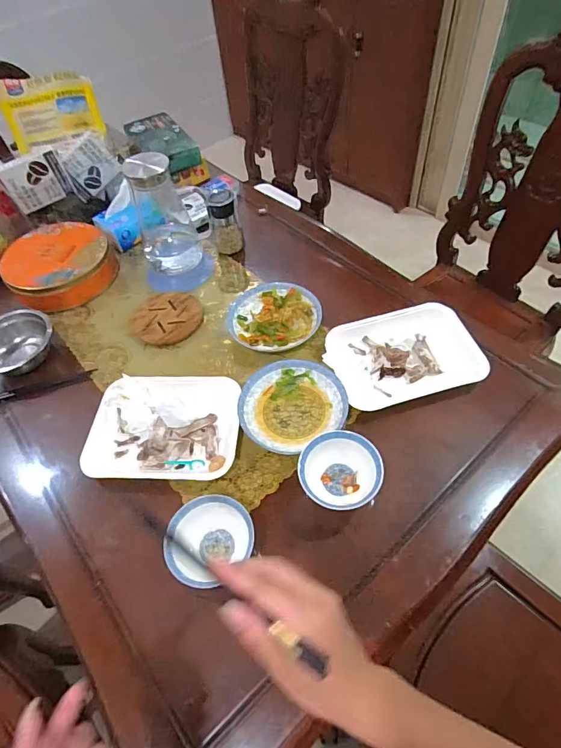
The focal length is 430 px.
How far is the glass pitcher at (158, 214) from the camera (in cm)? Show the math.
Opposite edges: (138, 154), (182, 274)
Actual span ≈ 27.1 cm
Span in the image = √((182 − 138)² + (274 − 154)²) = 128 px
Distance from the camera = focal length × actual span / span in the image = 430 × 27.1 / 128 = 91.0 cm
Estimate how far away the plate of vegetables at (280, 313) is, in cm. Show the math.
Opposite edges: (226, 316), (322, 316)
Actual span ≈ 18.9 cm
Span in the image = 322 − 226 = 96 px
Distance from the camera = focal length × actual span / span in the image = 430 × 18.9 / 96 = 84.7 cm
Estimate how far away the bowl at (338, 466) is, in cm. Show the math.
Opposite edges: (297, 470), (384, 470)
Actual span ≈ 12.7 cm
Span in the image = 384 − 297 = 87 px
Distance from the camera = focal length × actual span / span in the image = 430 × 12.7 / 87 = 62.8 cm
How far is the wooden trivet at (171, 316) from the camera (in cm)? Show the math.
Opposite edges: (130, 320), (203, 320)
Actual span ≈ 15.0 cm
Span in the image = 203 − 130 = 73 px
Distance from the camera = focal length × actual span / span in the image = 430 × 15.0 / 73 = 88.4 cm
